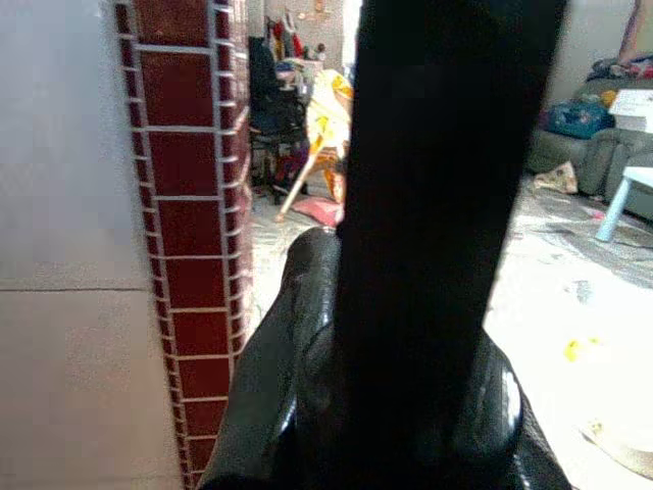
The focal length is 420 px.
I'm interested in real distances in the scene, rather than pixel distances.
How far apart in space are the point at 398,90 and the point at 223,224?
291 millimetres

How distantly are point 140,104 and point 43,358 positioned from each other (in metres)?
0.253

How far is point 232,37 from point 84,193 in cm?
15.8

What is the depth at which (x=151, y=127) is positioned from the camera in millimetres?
289

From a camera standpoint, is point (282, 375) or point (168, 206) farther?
point (168, 206)

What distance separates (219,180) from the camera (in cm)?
31.2

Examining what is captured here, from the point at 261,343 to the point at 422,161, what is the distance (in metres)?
0.039

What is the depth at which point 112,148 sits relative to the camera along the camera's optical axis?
0.961 feet

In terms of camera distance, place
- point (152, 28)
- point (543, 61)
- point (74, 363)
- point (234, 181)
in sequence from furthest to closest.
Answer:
point (74, 363) → point (234, 181) → point (152, 28) → point (543, 61)

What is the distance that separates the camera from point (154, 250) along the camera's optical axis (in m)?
0.333

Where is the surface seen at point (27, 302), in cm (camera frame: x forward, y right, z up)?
(34.5, -25.2, -5.1)

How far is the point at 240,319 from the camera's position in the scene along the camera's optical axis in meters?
0.374

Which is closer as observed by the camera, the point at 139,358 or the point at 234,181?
the point at 234,181

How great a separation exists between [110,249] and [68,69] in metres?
0.132

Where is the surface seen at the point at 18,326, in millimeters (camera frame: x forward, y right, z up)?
(354, -265, -72)

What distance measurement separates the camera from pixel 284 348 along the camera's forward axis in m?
0.066

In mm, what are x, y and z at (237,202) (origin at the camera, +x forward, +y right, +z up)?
(326, -72, 31)

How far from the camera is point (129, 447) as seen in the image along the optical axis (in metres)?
0.428

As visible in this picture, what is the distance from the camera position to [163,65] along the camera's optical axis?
271 millimetres

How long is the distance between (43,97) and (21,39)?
0.034 m

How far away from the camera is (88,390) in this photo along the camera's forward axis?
15.40 inches

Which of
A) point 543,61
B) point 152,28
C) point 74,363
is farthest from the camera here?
point 74,363
